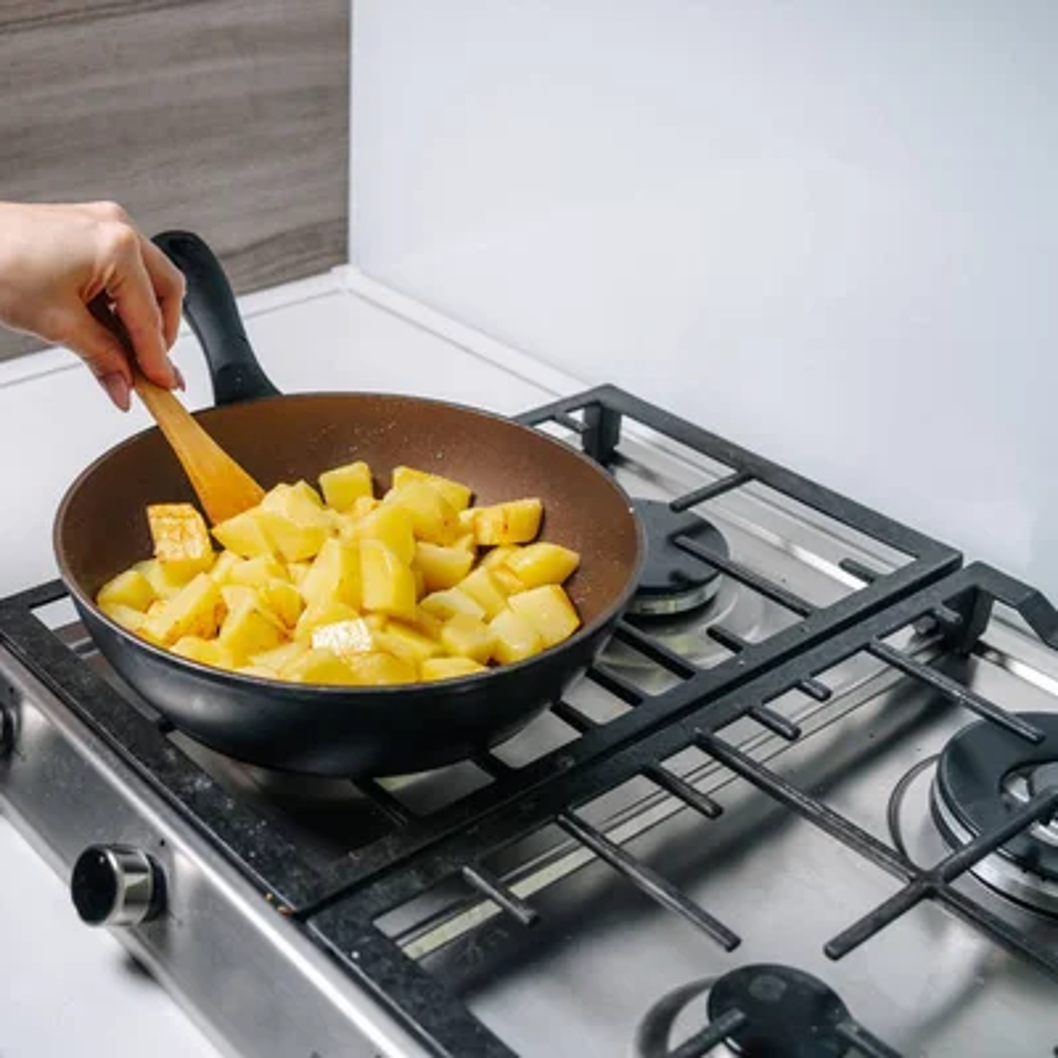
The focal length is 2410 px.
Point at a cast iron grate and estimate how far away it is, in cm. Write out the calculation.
Pixel: (498, 776)
Edges: (157, 784), (942, 546)
Apparent size = √((942 - 157)² + (784 - 546)²) = 820 px
True size ≈ 39.0 cm
Distance = focal length · true size / apparent size = 2410 · 39.0 / 820 = 114.6 cm
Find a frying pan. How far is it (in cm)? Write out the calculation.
Pixel: (302, 456)
Edges: (80, 477), (609, 636)
Apparent size = √((609 - 80)² + (636 - 477)²) = 552 px
True size ≈ 28.2 cm
Distance = focal length · true size / apparent size = 2410 · 28.2 / 552 = 123.1 cm
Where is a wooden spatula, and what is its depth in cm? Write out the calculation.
Pixel: (191, 440)
Edges: (91, 305), (242, 511)
Apparent size = √((242 - 91)² + (511 - 305)²) = 255 px
True size ≈ 13.1 cm
Distance = focal length · true size / apparent size = 2410 · 13.1 / 255 = 123.8 cm
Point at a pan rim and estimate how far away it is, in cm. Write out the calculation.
Pixel: (342, 686)
Edges: (62, 575), (633, 575)
Apparent size = 633 - 62 = 571 px
True size ≈ 24.9 cm
Distance = focal length · true size / apparent size = 2410 · 24.9 / 571 = 105.1 cm
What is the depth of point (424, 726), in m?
1.074
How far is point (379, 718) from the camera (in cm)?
106.3
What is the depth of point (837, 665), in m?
1.227
